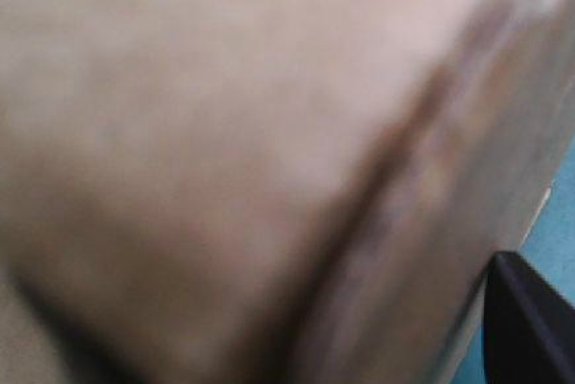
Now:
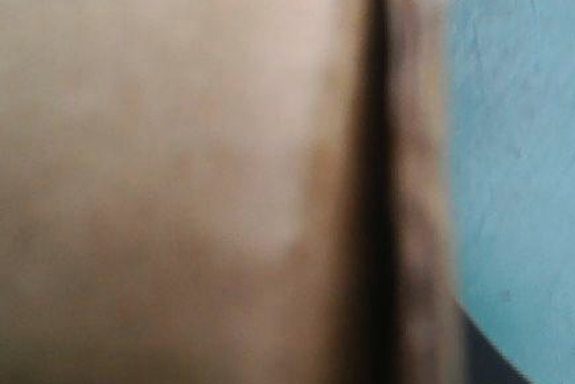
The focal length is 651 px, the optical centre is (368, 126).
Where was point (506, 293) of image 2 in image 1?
out of view
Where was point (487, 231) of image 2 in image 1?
hidden
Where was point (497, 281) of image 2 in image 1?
hidden
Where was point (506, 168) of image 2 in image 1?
out of view
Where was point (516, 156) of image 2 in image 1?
out of view
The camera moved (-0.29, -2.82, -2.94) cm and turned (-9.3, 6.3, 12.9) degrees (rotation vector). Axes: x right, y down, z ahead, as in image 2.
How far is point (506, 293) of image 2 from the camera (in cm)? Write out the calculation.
Match in image 1: out of view, so can't triangulate
Depth ≈ 23.8 cm
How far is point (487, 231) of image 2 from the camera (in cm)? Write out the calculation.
Match in image 1: hidden, so can't triangulate
Depth ≈ 24.2 cm
